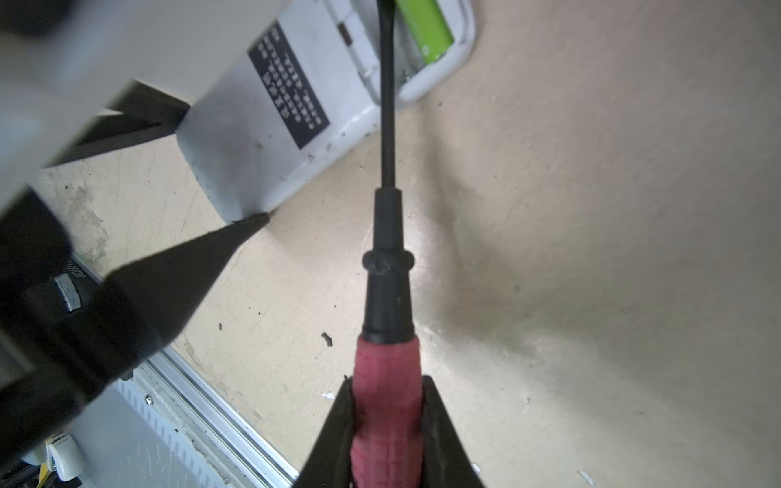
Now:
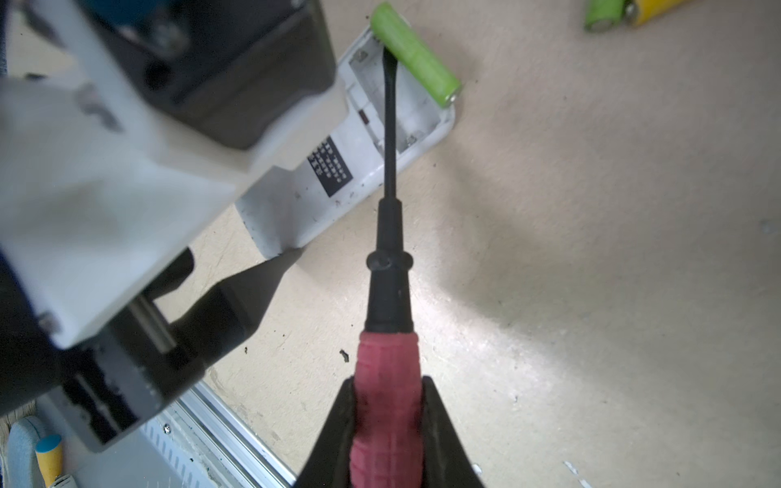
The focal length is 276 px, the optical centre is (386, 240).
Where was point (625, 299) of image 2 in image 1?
[690, 292]
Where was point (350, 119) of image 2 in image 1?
[325, 36]
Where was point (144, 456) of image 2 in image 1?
[132, 423]
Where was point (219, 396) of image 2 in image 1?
[197, 371]
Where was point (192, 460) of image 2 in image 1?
[176, 431]
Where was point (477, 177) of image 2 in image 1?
[498, 121]
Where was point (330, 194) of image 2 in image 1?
[300, 145]
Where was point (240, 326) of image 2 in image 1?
[160, 327]
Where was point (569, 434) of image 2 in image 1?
[590, 443]
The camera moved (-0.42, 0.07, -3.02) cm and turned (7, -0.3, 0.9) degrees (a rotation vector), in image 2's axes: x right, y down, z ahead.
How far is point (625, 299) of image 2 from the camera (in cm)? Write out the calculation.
In image 1: (690, 292)
Lens distortion: small
Without the rotation = (690, 292) rotated by (-7, 0.3, -0.9) degrees = (704, 323)
Shift in x = 704 − 625 = 79 px
Pixels from centre = 704 − 386 = 318 px
Depth = (focal length × move right − pixels from centre × move ahead) ÷ shift = (276 × (-0.42) − 318 × (-3.02)) ÷ 79 = (-115.92 − (-960.36)) ÷ 79 = 844.44 ÷ 79 = 10.7 cm
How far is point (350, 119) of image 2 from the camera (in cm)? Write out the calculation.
In image 1: (325, 36)
Lens distortion: small, but non-square pixels can throw off triangulation
Depth by eye ≈ 12.4 cm
